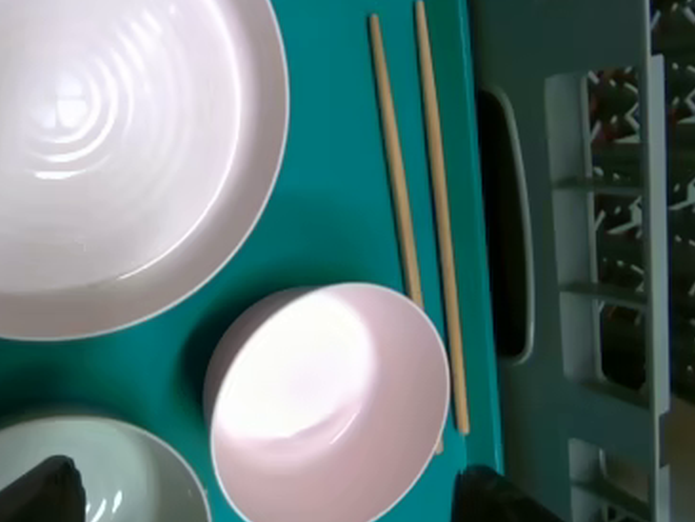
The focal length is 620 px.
1. Camera-to-point at column 663, row 233 range, in centimeters? Roughly is fine. Say it as you would aloud.
twenty-eight centimetres
2. What is the depth value of the point at column 412, row 364, in centimeters? Roughly is fine. Say it as you would aloud.
thirty-one centimetres
3. Need depth of the point at column 27, row 84 from the camera. In centimeters, please. Roughly is fine. Say it as you would aloud.
twenty-two centimetres
4. What's the distance between the point at column 425, row 227 and the point at column 27, row 84, in centimeters? Roughly is fine. Say it as you would aloud.
twenty centimetres
